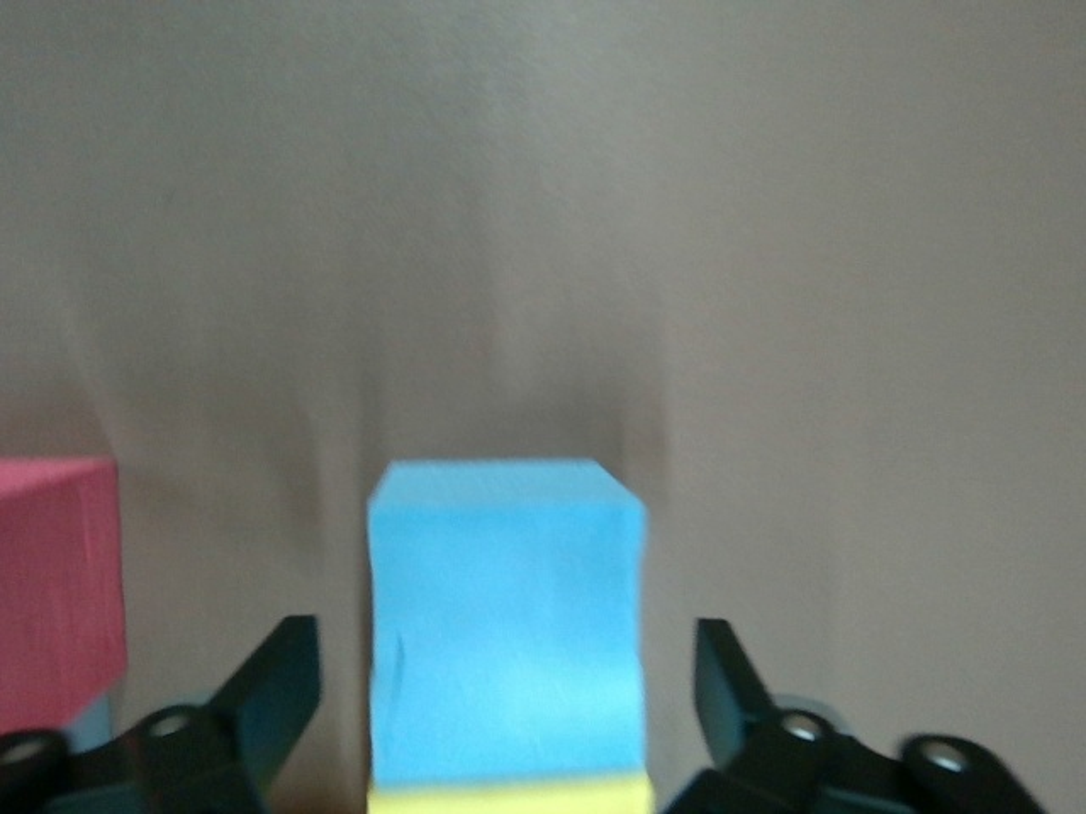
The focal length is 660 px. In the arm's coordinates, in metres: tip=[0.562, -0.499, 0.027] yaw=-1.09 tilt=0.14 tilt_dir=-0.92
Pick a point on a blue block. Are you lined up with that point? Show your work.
Blue block: at (506, 619)
Going straight down, the gripper lands at: (507, 662)
Gap right in the image: about -0.001 m
Gap up in the image: about 0.023 m
Image right, in the arm's axes = (cos(yaw), sin(yaw)) = (cos(-1.09), sin(-1.09)) = (0.462, -0.887)
Image up, in the arm's axes = (-sin(yaw), cos(yaw)) = (0.887, 0.462)
Move = gap right * image right + gap up * image up = -0.001 * (0.462, -0.887) + 0.023 * (0.887, 0.462) = (0.020, 0.012) m
Goal = tip + move = (0.562, -0.499) + (0.020, 0.012) = (0.582, -0.487) m
Length of the move = sqrt(0.020^2 + 0.012^2) = 0.023 m
Lined up (within 0.02 m)? 0.023 >= 0.02, so no
